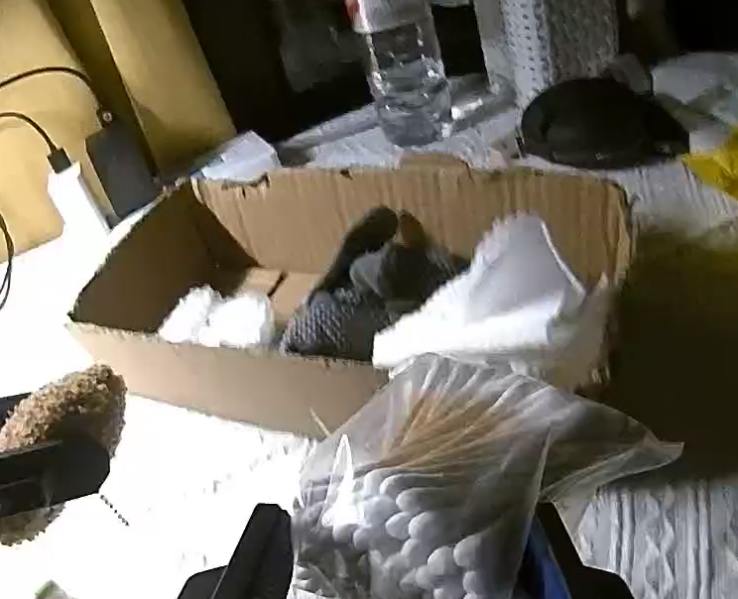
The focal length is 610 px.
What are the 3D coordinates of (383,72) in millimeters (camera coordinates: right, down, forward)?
(9, -174, 446)

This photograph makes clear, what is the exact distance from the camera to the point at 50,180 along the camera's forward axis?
1.385 ft

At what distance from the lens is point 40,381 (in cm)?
35.8

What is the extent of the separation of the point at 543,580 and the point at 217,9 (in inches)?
20.90

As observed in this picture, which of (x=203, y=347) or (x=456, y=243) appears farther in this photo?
(x=456, y=243)

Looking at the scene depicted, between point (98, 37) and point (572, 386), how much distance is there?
1.398 ft

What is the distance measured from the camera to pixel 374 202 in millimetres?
320

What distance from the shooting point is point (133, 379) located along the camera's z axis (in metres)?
0.302

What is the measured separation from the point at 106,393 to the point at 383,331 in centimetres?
13.8

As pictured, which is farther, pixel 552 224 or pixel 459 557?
pixel 552 224

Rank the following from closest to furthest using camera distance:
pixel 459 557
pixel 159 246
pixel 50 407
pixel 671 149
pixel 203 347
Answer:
pixel 459 557 → pixel 50 407 → pixel 203 347 → pixel 159 246 → pixel 671 149

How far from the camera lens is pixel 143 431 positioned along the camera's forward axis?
0.302 meters

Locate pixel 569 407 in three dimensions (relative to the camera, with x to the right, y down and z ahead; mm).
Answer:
(43, 23, 124)

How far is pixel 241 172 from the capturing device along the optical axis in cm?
47.0

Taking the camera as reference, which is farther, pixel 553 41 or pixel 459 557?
pixel 553 41

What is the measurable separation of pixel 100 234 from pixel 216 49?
199 mm

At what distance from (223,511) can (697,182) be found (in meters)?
0.344

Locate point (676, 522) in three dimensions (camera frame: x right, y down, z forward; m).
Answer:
(0.115, 0.082, 0.196)

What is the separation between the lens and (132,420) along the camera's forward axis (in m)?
0.311

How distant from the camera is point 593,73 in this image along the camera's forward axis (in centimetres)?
46.7

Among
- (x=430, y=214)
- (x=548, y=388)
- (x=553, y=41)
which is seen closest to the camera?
(x=548, y=388)

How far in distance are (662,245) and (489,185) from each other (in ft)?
0.372

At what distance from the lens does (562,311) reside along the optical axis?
182 mm
